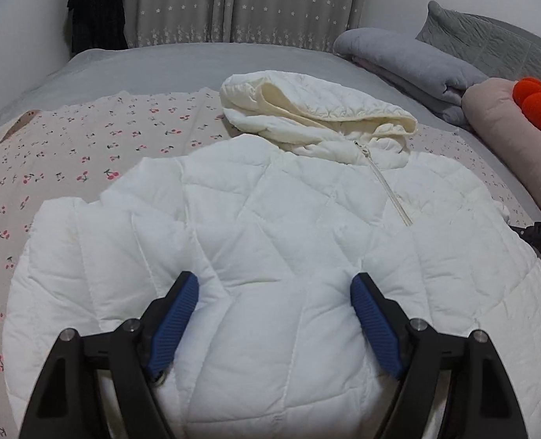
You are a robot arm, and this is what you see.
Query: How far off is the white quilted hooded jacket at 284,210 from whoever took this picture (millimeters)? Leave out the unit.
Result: 147
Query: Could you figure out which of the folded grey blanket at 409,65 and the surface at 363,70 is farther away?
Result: surface at 363,70
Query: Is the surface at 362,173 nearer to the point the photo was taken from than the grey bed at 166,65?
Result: Yes.
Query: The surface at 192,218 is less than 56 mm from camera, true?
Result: No.
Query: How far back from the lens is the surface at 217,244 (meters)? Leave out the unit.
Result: 0.120
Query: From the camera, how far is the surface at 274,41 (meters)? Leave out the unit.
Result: 1.702
